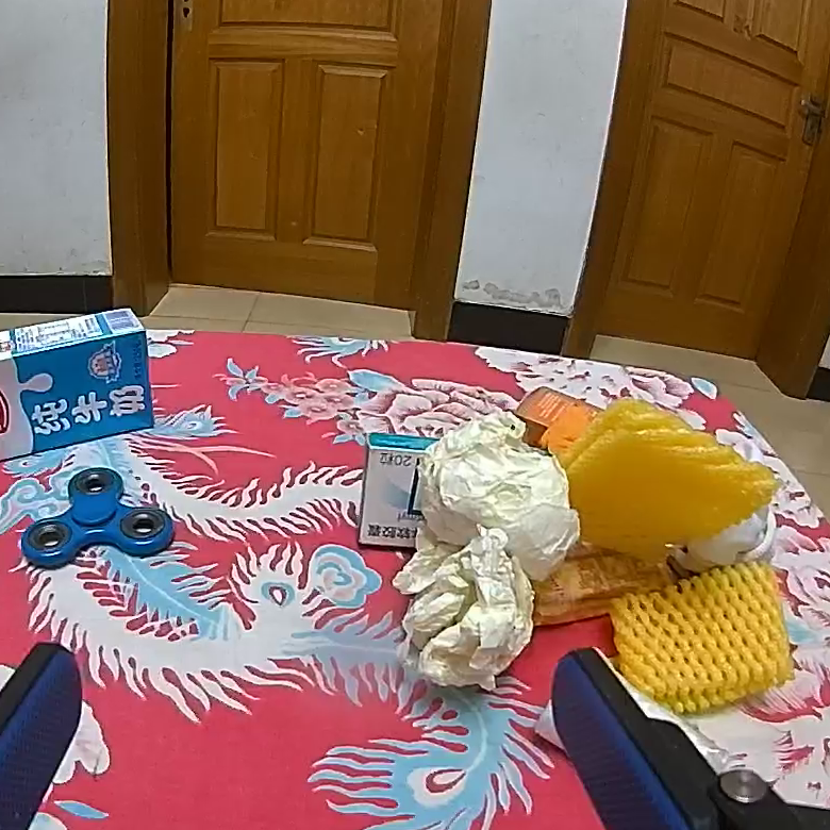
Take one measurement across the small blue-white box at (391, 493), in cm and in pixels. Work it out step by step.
Physical span ≈ 5.4 cm
Edge pixels: (381, 548), (402, 435)
Span in pixels = sqrt((402 - 381)^2 + (548 - 435)^2) = 115 px
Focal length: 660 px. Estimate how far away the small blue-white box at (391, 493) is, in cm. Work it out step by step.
Depth = focal length * physical span / span in pixels = 660 * 5.4 / 115 = 31.0 cm
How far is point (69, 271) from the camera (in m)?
1.802
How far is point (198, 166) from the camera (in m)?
1.840
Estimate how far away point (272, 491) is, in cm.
33.8
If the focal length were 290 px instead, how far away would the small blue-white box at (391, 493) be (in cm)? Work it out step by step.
Depth = focal length * physical span / span in pixels = 290 * 5.4 / 115 = 13.6 cm
